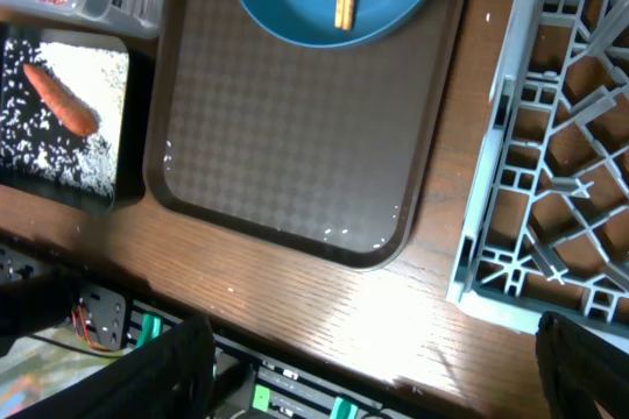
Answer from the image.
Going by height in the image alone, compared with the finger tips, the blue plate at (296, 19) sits higher.
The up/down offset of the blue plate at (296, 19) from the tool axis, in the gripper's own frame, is 8.5 centimetres up.
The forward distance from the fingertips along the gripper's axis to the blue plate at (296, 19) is 31.6 centimetres.
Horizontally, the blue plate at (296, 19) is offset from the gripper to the left.
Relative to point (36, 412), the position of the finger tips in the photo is higher.
